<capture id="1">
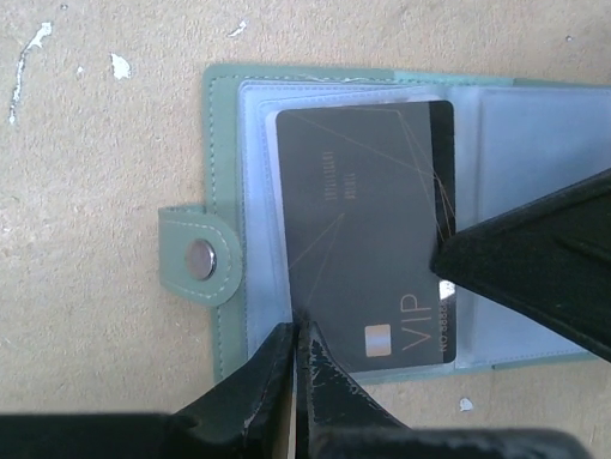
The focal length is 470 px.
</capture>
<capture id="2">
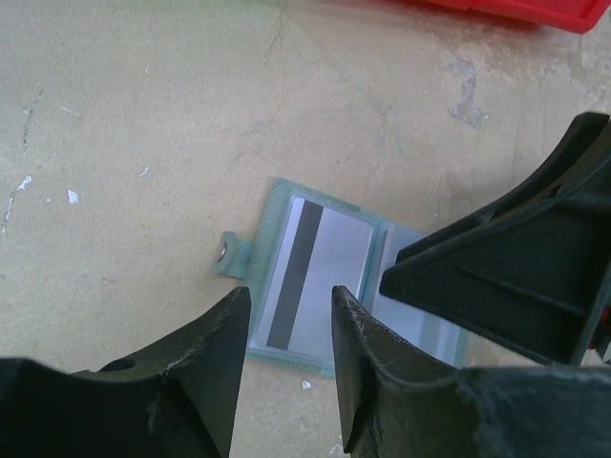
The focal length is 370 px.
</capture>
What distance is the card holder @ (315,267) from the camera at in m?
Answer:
0.22m
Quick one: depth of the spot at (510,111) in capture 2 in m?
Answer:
0.30m
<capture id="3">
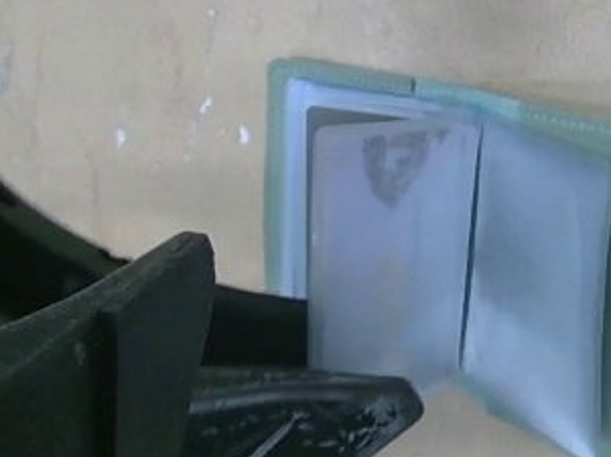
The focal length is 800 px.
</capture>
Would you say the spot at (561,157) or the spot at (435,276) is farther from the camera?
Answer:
the spot at (435,276)
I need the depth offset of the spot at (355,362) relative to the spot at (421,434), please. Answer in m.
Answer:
-0.05m
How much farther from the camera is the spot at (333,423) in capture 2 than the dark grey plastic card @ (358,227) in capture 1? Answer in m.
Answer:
0.07m
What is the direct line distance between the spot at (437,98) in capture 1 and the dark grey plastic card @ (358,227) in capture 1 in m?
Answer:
0.05m
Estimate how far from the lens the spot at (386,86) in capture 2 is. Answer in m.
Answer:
0.26m
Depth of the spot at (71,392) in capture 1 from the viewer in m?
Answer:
0.14m
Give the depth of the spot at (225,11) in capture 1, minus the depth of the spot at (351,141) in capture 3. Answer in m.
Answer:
-0.11m
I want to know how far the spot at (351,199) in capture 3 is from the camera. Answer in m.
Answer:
0.25m
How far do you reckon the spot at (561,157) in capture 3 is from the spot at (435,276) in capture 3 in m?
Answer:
0.06m
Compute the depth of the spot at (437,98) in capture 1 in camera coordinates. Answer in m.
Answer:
0.15m
